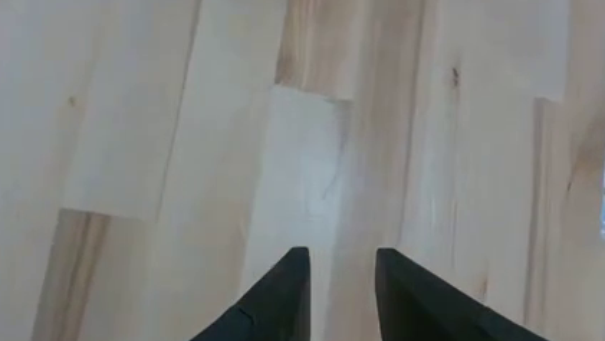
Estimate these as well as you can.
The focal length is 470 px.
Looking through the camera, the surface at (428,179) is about 25.2 cm away.
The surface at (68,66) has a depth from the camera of 22.2 cm.
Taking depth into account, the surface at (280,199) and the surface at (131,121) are 8.1 cm apart.
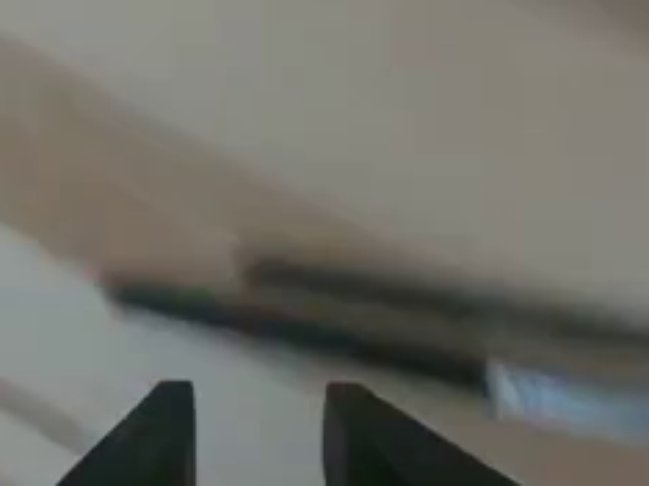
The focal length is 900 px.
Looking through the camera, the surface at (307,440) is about 19.8 cm away.
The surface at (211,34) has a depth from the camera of 17.8 cm.
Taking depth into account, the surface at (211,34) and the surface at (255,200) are 3.5 cm apart.
